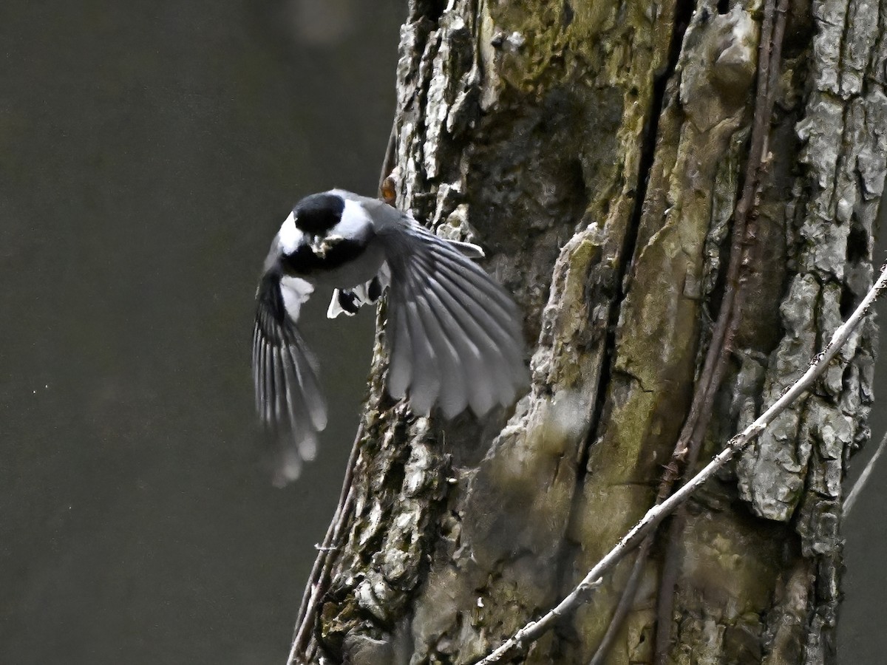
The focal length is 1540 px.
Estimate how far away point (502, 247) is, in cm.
49.9
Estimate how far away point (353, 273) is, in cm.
51.6
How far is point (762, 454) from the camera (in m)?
0.45
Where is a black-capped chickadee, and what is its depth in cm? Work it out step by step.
Position in the image: (420, 323)
Edges: (258, 307), (519, 328)
Size in the image = √((519 - 258)² + (328 - 307)²) = 262 px
Actual size ≈ 8.5 cm
Distance from the camera = focal length · actual size / size in the image = 1540 · 8.5 / 262 = 50.0 cm
